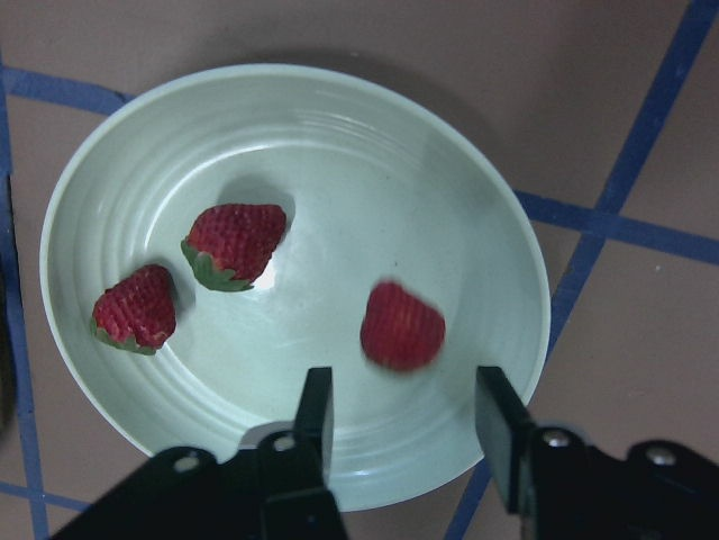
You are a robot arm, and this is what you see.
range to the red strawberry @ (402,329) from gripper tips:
5.5cm
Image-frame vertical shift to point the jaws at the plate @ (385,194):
up
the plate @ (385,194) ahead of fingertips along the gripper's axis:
5.1cm
